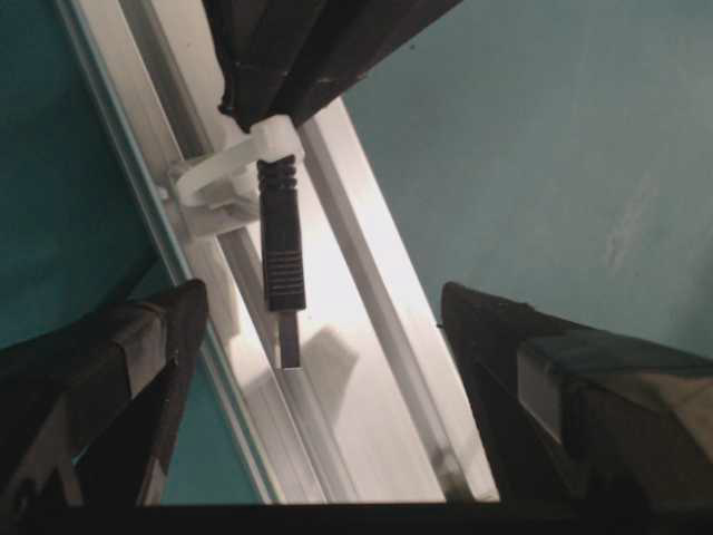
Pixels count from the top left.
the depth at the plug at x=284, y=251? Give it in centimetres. 15.6 cm
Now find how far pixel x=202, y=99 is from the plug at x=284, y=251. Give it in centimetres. 4.8 cm
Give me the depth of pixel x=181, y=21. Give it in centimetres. 18.0 cm
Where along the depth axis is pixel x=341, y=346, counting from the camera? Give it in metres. 0.179 m
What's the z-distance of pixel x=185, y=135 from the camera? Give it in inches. 6.8 in
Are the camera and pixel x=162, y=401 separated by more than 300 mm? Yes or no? no
